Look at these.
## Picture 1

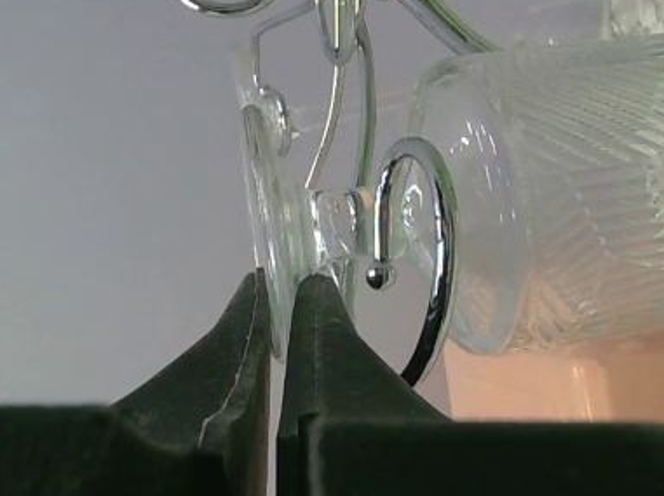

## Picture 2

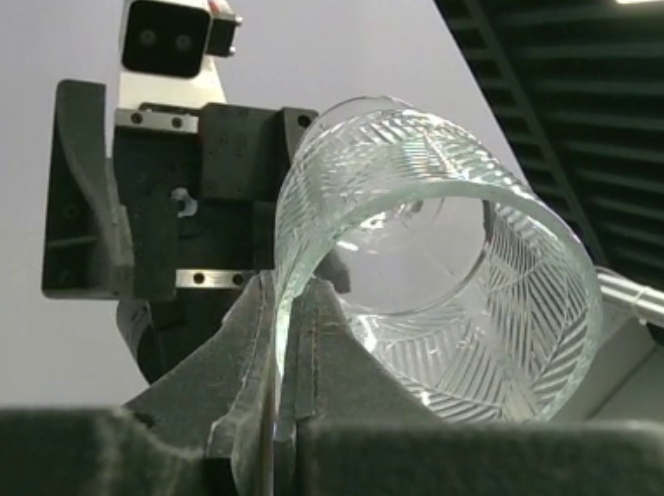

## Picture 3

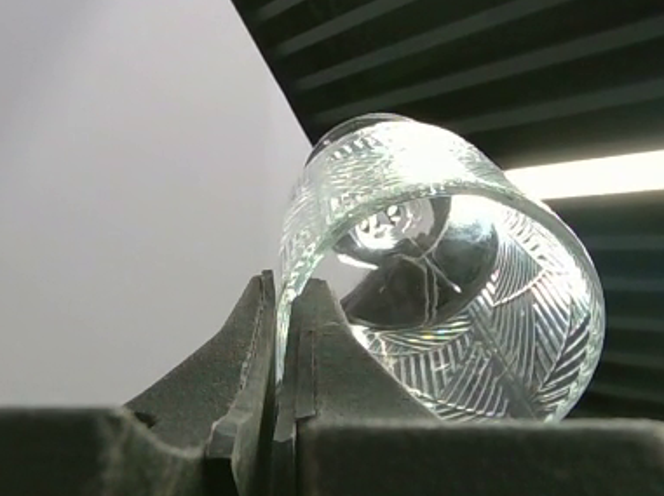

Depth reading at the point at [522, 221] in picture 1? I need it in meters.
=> 0.124 m
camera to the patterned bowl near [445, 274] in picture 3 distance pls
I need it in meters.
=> 0.184 m
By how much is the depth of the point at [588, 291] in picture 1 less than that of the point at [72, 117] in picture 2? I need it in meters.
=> 0.167 m
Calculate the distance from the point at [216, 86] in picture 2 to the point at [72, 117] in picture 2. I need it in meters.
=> 0.096 m
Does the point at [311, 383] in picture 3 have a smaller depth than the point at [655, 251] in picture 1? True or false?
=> True
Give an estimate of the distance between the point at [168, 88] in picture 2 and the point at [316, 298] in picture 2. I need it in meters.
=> 0.263 m
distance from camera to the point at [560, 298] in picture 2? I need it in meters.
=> 0.157 m
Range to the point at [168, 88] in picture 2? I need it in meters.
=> 0.356 m
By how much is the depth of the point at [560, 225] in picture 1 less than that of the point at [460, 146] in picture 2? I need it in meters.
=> 0.039 m
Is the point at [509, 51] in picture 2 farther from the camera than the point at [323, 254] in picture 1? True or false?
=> True
